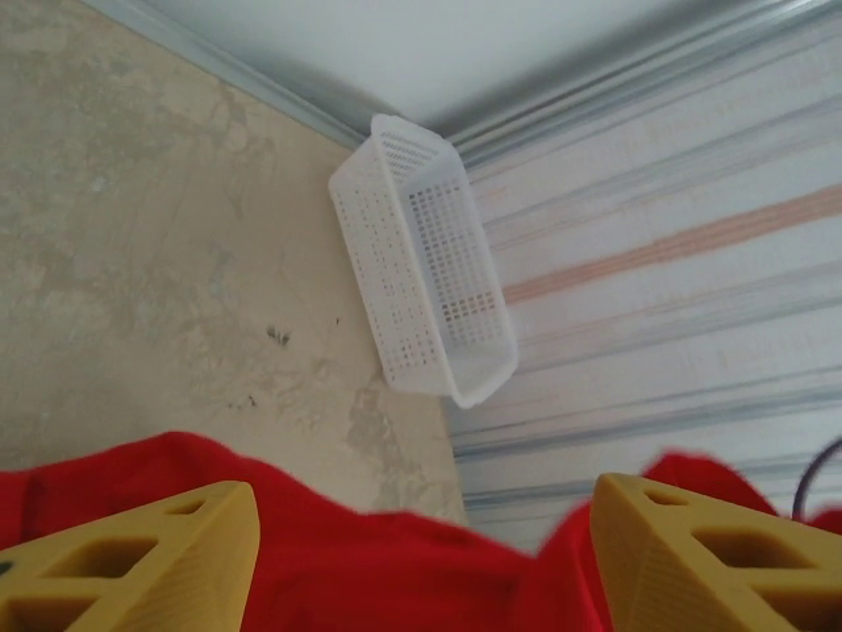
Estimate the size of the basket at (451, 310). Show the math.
Actual span ≈ 34.4 cm
Opposite edges: (378, 115), (465, 407)
Span in the image = √((465 - 378)² + (407 - 115)²) = 305 px
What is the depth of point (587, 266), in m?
0.742
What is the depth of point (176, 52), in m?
0.476
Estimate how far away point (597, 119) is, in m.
0.741
